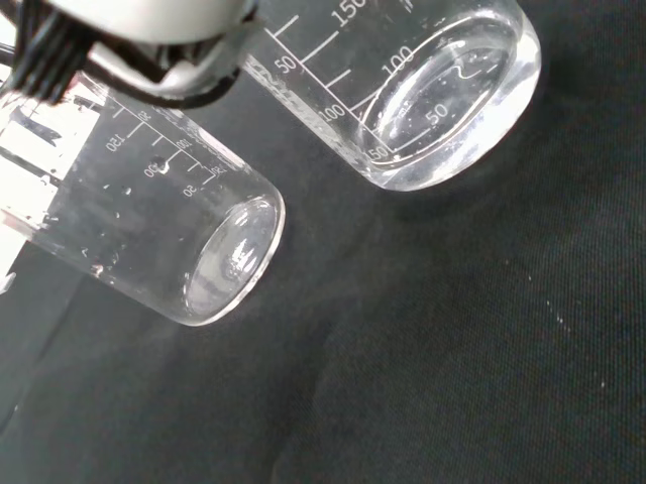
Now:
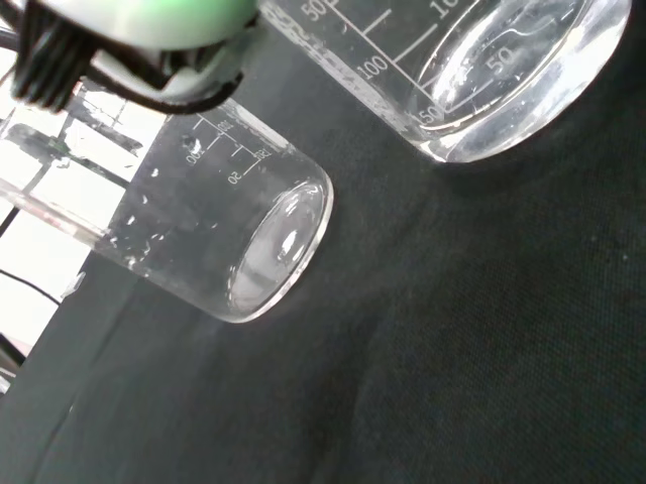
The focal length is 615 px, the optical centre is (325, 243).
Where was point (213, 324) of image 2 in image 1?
[169, 326]
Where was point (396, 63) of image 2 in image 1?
[351, 111]
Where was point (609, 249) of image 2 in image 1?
[518, 271]
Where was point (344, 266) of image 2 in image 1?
[298, 277]
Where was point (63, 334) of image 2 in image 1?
out of view
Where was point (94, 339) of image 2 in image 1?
[35, 340]
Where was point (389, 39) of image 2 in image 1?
[346, 92]
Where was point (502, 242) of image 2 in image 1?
[435, 261]
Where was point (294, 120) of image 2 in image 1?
[242, 135]
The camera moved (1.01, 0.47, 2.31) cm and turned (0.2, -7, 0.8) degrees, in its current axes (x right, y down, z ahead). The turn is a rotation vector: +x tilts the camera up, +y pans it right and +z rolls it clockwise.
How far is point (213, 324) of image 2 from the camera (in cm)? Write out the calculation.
In image 1: (169, 326)
Lens distortion: small
Corrected for the turn = (169, 326) rotated by (-0.2, 7, -0.8) degrees = (248, 328)
Shift in x = 248 - 213 = 35 px
Pixels from centre = 248 - 325 = -77 px
Depth = (focal length * move right - pixels from centre * move ahead) / shift = (615 * 1.01 - (-77) * 2.31) / 35 = (621.15 - (-177.87)) / 35 = 799.02 / 35 = 22.8 cm
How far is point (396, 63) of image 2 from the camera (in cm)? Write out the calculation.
In image 1: (351, 111)
Lens distortion: small
Corrected for the turn = (351, 111) rotated by (-0.2, 7, -0.8) degrees = (425, 111)
Shift in y = 111 - 63 = 48 px
Pixels from centre = 111 - 243 = -132 px
Depth = (focal length * move down - pixels from centre * move ahead) / shift = (615 * 0.47 - (-132) * 2.31) / 48 = (289.05 - (-304.92)) / 48 = 593.97 / 48 = 12.4 cm
